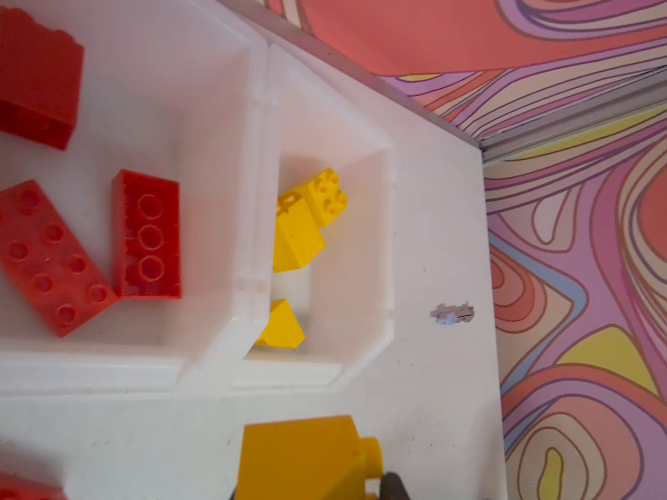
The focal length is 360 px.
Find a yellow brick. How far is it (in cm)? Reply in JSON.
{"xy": [297, 234], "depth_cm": 25.5}
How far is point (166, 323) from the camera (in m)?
0.21
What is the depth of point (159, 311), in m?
0.21
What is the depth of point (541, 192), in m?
0.57
